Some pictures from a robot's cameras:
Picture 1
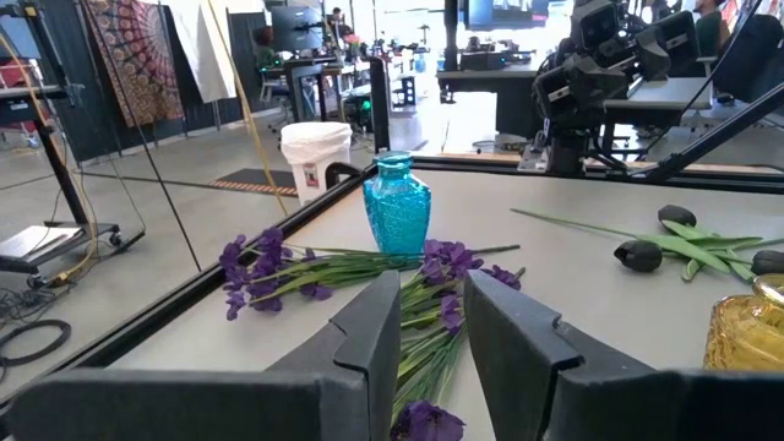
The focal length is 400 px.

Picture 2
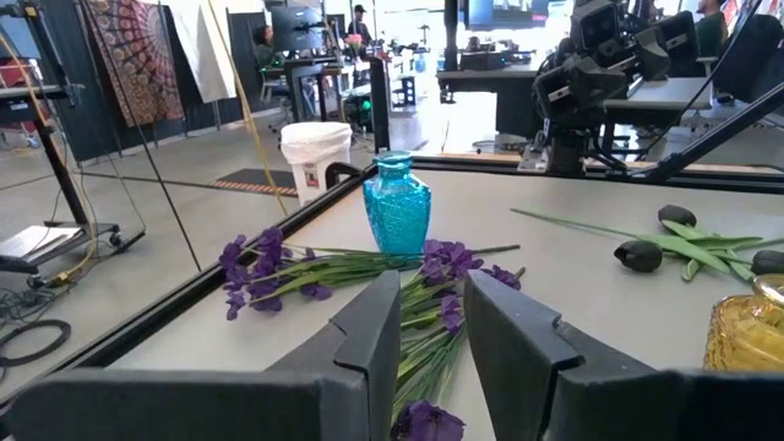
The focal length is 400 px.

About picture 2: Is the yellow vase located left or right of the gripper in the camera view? Right
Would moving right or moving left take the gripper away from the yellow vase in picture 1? Left
